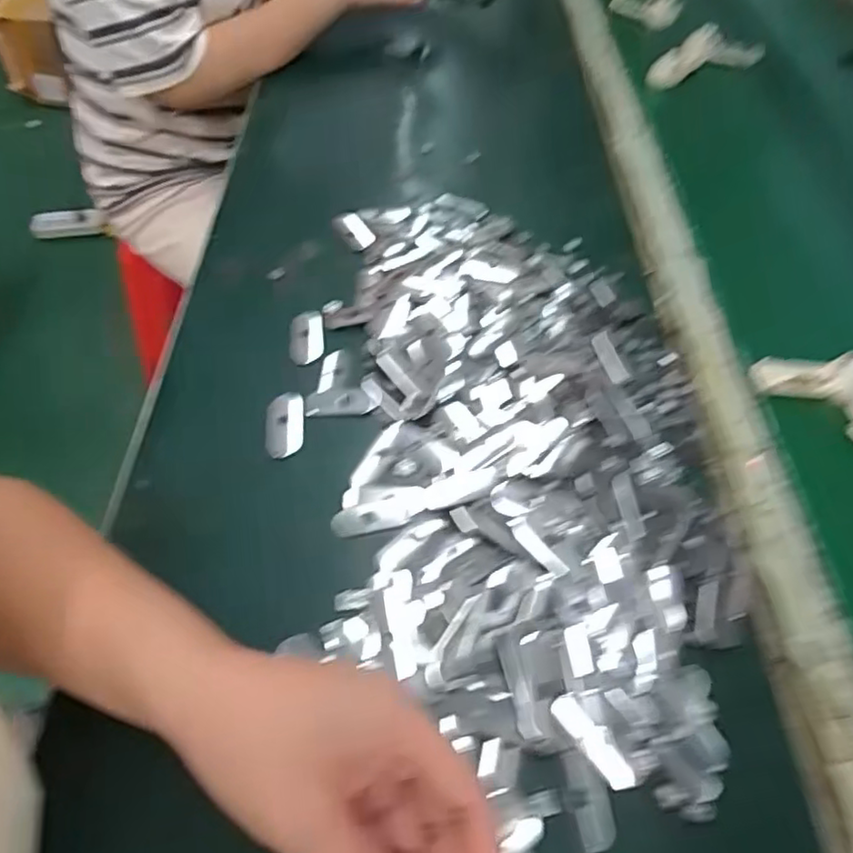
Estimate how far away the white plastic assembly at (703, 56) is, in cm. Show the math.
Edge pixels: (645, 81), (763, 49)
Physical size ≈ 15.8 cm
Size in the image = √((763 - 645)² + (81 - 49)²) = 122 px
Focal length ≈ 640 px
Distance = focal length × physical size / size in the image = 640 × 15.8 / 122 = 82.9 cm
